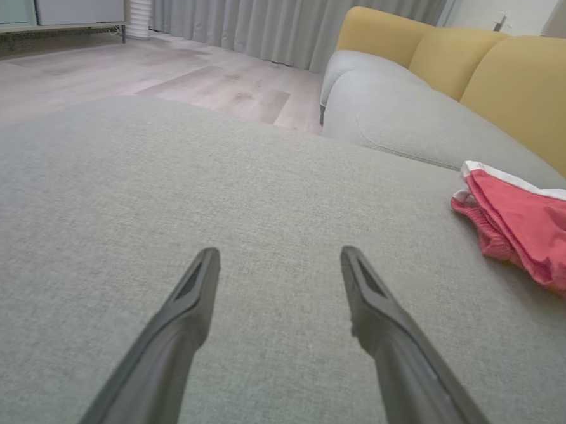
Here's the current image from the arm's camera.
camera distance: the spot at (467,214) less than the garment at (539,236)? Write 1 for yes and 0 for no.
0
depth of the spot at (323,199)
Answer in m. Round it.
0.29 metres.
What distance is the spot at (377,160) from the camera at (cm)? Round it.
41 centimetres.
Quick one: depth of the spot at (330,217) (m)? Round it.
0.27 metres.
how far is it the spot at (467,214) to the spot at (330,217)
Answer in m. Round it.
0.14 metres.
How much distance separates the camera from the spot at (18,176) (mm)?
239 millimetres.
